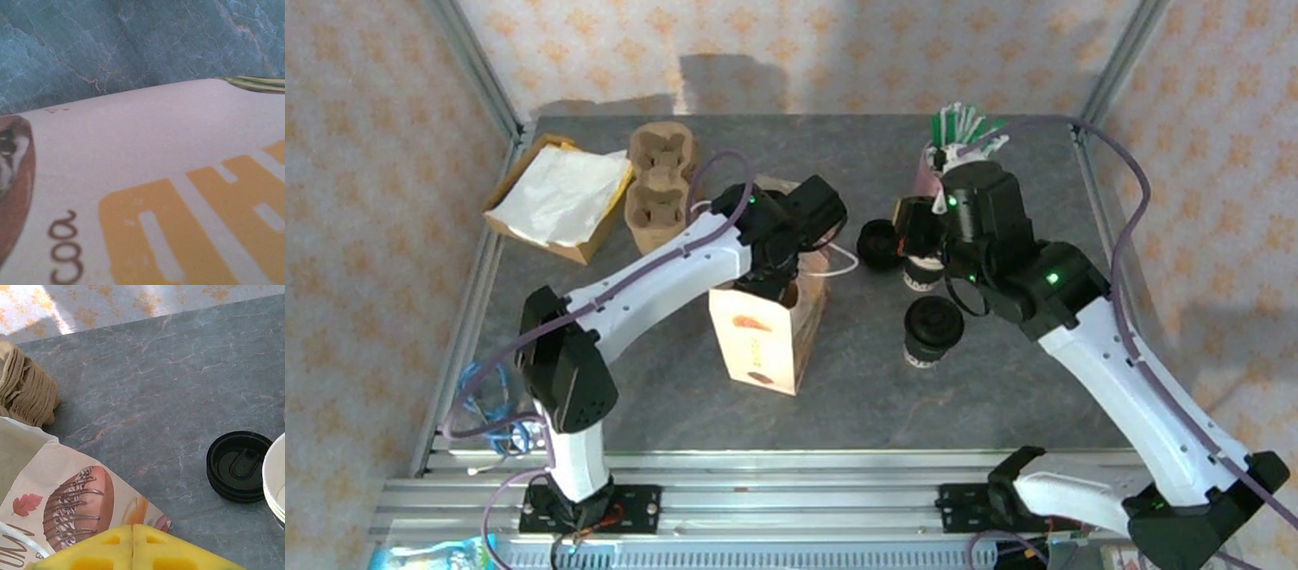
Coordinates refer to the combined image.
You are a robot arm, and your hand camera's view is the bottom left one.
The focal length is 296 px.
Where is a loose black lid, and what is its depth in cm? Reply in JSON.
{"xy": [238, 465], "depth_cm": 38.0}
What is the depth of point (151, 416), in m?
0.503
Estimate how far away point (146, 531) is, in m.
0.085
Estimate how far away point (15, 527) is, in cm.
19.8
